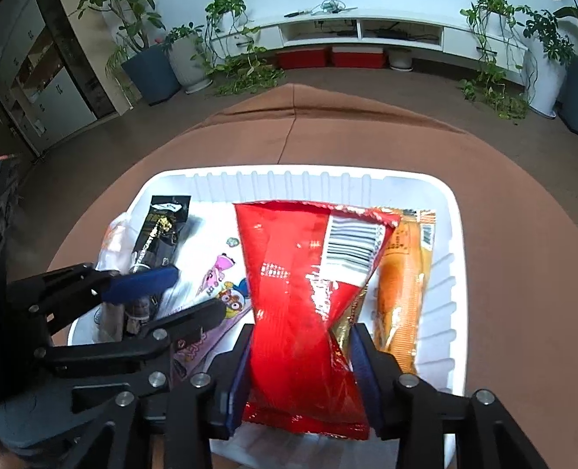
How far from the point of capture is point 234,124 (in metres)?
0.33

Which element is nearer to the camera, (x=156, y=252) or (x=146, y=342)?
(x=146, y=342)

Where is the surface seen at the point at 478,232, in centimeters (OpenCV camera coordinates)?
(15.1, -0.6, 17.4)

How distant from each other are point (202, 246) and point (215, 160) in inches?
4.91

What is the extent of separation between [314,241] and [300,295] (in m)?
0.02

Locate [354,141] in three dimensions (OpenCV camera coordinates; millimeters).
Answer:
(67, -99, 263)

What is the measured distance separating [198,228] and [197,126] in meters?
0.21

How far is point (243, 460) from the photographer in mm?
92

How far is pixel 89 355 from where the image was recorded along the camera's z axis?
8.0 cm

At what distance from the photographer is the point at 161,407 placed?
6.0cm

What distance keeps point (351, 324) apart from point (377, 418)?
0.04 metres

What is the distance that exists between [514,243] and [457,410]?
0.581ft

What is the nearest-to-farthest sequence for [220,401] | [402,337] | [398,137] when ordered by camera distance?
1. [220,401]
2. [402,337]
3. [398,137]

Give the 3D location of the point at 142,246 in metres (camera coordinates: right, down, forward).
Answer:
(-0.117, 0.007, 0.188)

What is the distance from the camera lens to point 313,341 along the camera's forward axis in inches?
3.49

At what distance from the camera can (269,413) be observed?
0.11 m

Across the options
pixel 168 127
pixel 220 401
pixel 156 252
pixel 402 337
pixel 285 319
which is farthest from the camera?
pixel 168 127

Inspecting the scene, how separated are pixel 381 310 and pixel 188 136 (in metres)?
0.35

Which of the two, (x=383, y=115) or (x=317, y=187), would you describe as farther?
(x=383, y=115)

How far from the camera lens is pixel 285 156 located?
0.885 ft

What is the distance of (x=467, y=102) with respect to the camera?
1.09 meters

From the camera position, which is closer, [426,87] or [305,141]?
[305,141]

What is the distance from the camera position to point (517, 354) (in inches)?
4.51
